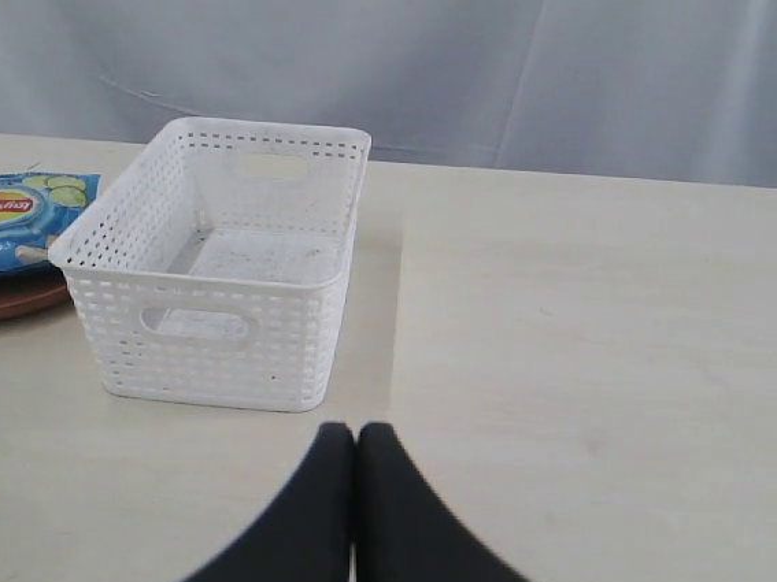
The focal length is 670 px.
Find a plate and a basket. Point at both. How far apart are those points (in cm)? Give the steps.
Plate: at (4, 297), depth ≈ 44.5 cm
Basket: at (273, 197), depth ≈ 53.1 cm
Difference across the image ≈ 18.5 cm
Depth difference = 53.1 - 44.5 = 8.6 cm
Distance = sqrt(difference across the image^2 + depth difference^2) = sqrt(18.5^2 + 8.6^2) = 20.4 cm
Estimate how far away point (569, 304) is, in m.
0.473
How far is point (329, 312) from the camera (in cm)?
33.7
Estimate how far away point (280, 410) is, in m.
0.379
